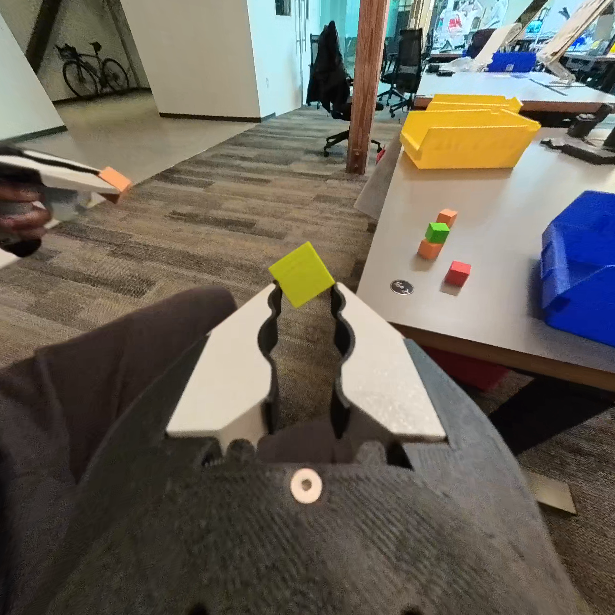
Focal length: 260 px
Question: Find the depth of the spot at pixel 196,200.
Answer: 215 cm

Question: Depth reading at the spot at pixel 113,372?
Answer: 29 cm

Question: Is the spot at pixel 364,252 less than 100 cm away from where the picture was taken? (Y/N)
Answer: N

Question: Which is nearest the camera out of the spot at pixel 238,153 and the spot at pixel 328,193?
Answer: The spot at pixel 328,193

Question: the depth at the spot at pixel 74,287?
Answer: 141 cm

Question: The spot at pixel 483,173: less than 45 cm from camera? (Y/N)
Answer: N

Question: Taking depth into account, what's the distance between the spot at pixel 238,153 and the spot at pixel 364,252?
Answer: 238 cm

